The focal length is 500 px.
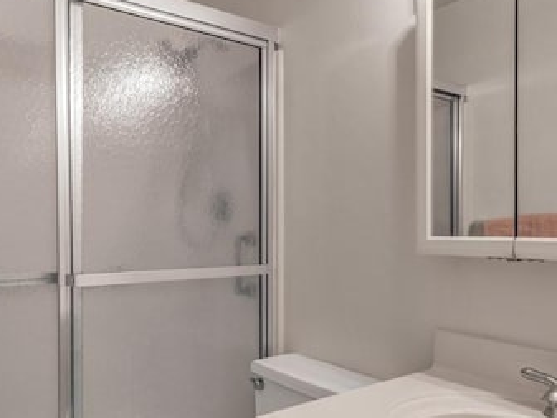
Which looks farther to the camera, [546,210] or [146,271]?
[146,271]

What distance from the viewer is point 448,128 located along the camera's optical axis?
1271 millimetres

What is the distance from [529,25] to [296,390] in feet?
3.76

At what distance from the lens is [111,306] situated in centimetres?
155

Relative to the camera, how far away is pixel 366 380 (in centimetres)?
146

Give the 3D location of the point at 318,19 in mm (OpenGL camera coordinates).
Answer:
(135, 640, -1758)

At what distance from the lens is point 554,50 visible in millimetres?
1081

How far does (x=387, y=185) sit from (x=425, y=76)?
1.07 ft

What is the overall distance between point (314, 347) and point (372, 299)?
338mm

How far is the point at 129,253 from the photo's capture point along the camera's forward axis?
5.20 ft

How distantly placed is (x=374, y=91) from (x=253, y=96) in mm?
533

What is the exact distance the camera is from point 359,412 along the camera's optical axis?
1007mm

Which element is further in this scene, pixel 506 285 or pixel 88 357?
pixel 88 357

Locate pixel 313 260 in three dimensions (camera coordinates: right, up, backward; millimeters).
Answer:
(122, -183, -1740)

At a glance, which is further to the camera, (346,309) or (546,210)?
(346,309)

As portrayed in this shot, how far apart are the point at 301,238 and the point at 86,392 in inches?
34.0

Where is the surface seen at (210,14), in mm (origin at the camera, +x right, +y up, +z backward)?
(-235, 671, -1796)

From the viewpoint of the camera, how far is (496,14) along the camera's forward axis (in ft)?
3.90

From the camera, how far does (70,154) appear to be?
1485mm

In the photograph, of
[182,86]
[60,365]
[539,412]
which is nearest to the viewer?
[539,412]

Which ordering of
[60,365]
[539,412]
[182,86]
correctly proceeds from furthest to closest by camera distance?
[182,86] > [60,365] > [539,412]

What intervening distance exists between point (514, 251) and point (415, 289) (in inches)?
14.2

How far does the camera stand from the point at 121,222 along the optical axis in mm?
1574
